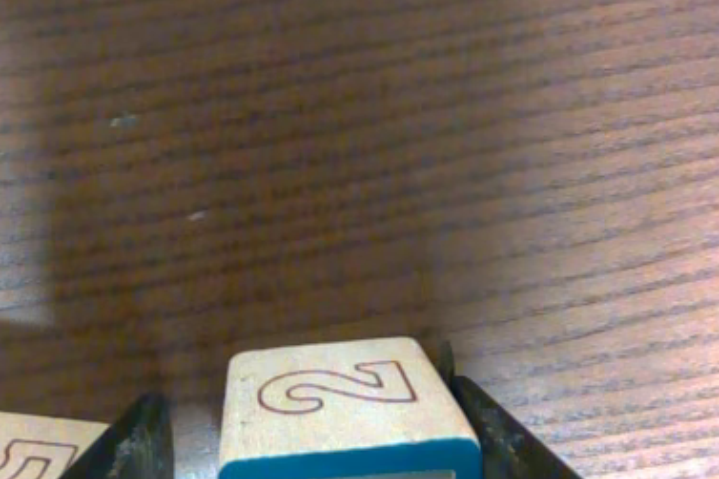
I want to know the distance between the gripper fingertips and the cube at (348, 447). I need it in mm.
27 mm
